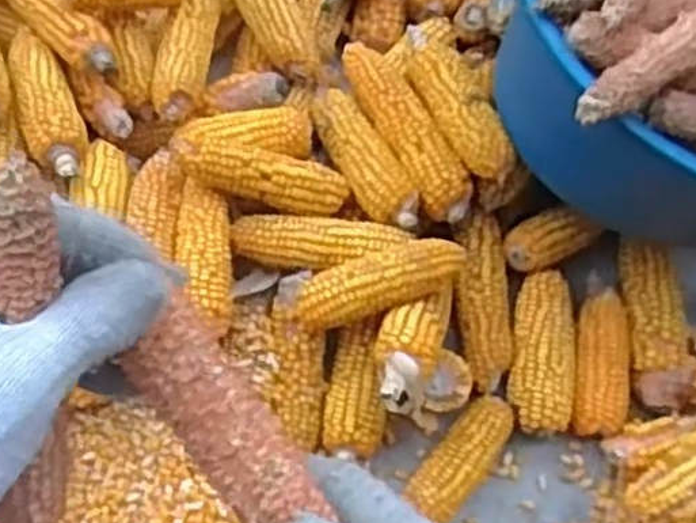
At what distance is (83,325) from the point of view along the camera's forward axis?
30.2 centimetres

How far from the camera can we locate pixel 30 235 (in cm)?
28.9

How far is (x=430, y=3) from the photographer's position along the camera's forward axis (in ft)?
3.02

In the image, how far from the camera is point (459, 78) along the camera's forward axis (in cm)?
82.5

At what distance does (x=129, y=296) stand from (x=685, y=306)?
0.65 metres

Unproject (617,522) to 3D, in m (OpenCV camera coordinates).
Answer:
(0.205, 0.205, 0.781)

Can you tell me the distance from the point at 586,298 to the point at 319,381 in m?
0.25

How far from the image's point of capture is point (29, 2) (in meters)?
0.81

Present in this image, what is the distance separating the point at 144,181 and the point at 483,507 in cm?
39.0

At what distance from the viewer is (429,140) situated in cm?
81.0

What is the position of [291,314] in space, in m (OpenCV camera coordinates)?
(-0.051, 0.044, 0.772)

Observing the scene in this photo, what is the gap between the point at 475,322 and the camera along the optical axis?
0.81 m

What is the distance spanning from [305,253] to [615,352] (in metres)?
0.27

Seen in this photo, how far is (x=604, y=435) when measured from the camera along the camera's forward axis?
2.648 feet

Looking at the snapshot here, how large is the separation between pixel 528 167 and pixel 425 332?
185mm

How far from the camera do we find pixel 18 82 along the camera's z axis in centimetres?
76.2

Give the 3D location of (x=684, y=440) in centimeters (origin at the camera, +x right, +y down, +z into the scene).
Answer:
(25.1, 13.7, 77.1)

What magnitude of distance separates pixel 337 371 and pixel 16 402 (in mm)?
510
